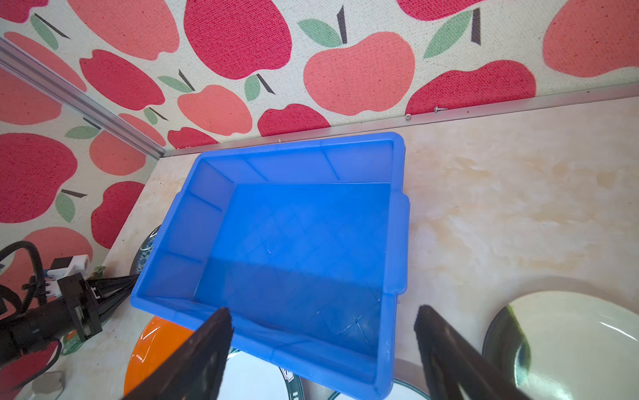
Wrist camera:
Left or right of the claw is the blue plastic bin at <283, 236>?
Looks like left.
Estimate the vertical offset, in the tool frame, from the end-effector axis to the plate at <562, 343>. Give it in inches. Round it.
Shift 5 in down.
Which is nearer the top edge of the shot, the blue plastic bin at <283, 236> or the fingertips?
The blue plastic bin at <283, 236> is nearer the top of the shot than the fingertips.
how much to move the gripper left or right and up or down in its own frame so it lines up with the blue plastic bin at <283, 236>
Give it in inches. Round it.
Shift 2 in left and 6 in down.
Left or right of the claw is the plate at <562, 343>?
Looks like right.
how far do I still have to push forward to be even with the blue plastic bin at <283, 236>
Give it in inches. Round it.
About 9 in along the axis.
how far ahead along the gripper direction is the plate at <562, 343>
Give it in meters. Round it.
Something like 0.06 m.
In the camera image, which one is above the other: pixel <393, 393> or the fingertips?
In the camera image, the fingertips are above pixel <393, 393>.
